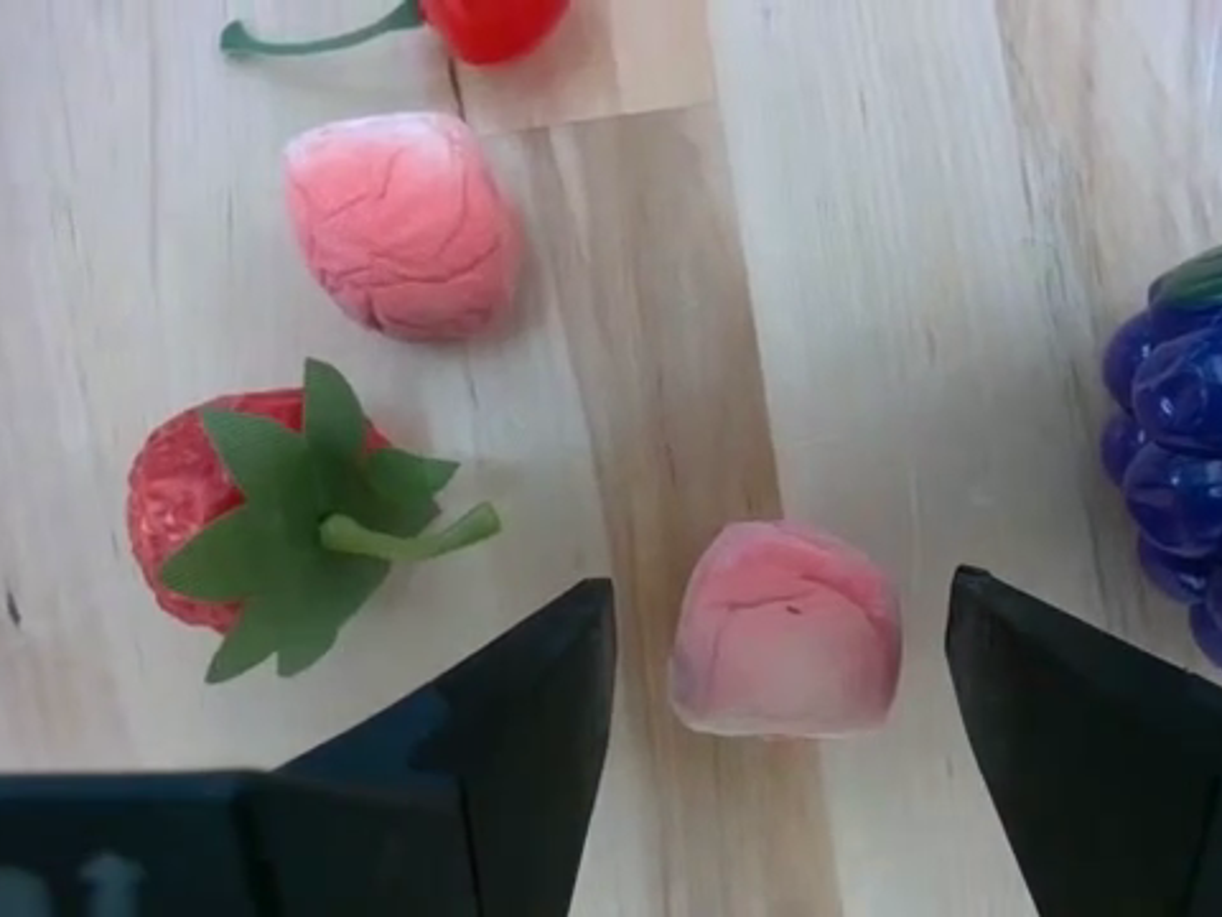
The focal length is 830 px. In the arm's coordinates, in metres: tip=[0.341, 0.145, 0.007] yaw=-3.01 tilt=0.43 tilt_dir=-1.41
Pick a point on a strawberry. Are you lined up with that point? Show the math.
Strawberry: pixel (260, 510)
Spot straight below the gripper: (777, 611)
Offset right in the picture ≈ -0.060 m
Offset up in the picture ≈ 0.013 m
Picture right, in the arm's axes = (cos(yaw), sin(yaw)) = (cos(-3.01), sin(-3.01)) = (-0.991, -0.131)
Picture up, in the arm's axes = (-sin(yaw), cos(yaw)) = (0.131, -0.991)
Move = offset right · picture right + offset up · picture up = -0.060 · (-0.991, -0.131) + 0.013 · (0.131, -0.991) = (0.061, -0.005) m
New position = tip + move = (0.341, 0.145) + (0.061, -0.005) = (0.402, 0.140) m
Length of the move = √(0.061² + (-0.005)²) = 0.061 m
Lined up (within 0.02 m)? 0.061 ≥ 0.02, so no
